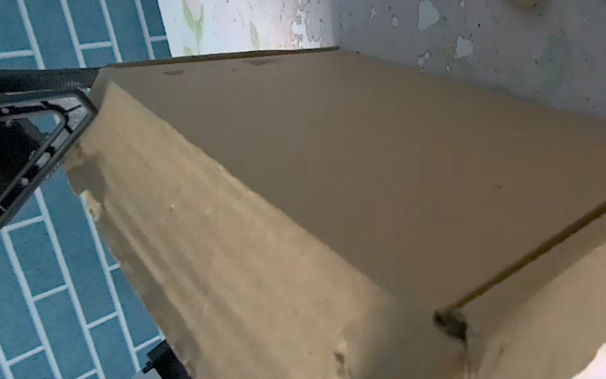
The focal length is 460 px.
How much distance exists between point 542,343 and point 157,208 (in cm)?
15.4

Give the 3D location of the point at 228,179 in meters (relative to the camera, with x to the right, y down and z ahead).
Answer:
(-0.020, -0.003, 0.157)

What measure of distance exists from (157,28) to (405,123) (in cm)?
63.7

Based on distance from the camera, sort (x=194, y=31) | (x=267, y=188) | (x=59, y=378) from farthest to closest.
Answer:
(x=59, y=378) > (x=194, y=31) > (x=267, y=188)

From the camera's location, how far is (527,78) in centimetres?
23.6

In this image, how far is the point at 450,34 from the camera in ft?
0.91

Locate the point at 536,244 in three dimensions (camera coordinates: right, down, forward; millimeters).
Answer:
(59, 14, 109)

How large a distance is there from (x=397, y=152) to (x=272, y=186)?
0.05 m

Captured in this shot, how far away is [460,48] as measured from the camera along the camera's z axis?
27.3 centimetres

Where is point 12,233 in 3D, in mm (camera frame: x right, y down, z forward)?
(-335, 44, 716)

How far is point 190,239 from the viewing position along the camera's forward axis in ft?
0.60

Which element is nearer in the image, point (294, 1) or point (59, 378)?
point (294, 1)

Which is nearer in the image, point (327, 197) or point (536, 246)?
point (536, 246)

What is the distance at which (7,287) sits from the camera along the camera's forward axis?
2.374 feet

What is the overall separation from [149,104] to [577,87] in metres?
0.20

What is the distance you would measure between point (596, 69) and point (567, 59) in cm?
1.7

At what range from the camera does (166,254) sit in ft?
0.66

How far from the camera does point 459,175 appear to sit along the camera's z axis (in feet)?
0.49

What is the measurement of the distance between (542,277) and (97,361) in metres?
0.79

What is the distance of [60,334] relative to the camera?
0.76 m

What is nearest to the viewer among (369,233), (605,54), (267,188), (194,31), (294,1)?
(369,233)

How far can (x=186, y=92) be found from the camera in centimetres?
24.5

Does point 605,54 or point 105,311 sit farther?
point 105,311
